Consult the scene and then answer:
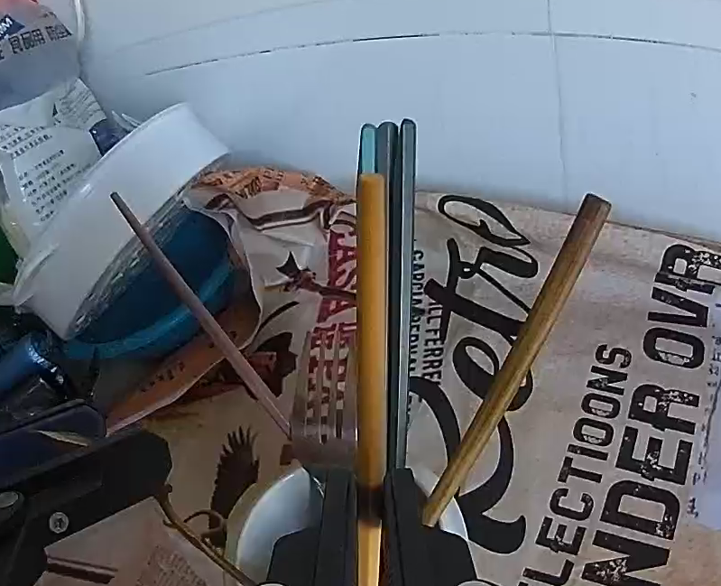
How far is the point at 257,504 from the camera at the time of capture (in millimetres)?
203

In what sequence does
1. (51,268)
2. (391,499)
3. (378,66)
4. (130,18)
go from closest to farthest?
1. (391,499)
2. (51,268)
3. (378,66)
4. (130,18)

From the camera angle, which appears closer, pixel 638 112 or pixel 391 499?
pixel 391 499

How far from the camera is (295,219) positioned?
0.415 meters

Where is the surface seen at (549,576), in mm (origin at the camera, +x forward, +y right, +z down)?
(233, 93, 135)

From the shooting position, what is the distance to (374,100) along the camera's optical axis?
35.3 centimetres

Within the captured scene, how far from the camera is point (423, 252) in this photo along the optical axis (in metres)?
0.408

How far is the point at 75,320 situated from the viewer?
326mm

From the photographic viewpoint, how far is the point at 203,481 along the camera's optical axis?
1.071ft

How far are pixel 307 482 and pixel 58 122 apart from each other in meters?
0.312

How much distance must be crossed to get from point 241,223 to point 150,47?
180 millimetres

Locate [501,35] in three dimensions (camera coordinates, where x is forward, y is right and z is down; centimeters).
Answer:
(28.3, 7.8, -14.6)

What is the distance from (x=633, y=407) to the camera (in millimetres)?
285

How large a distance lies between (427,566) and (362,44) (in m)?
0.317

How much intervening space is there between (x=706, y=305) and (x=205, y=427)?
34.4 centimetres

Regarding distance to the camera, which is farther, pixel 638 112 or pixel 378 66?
pixel 378 66

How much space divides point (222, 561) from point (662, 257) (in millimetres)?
307

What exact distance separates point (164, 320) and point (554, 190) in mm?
272

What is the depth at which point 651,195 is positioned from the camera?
0.997 ft

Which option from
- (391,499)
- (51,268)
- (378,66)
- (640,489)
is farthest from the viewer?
(378,66)

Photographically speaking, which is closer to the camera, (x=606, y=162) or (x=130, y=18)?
(x=606, y=162)

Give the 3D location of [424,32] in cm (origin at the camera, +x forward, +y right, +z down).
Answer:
(30.3, 3.7, -15.4)

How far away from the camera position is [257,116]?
0.407 metres
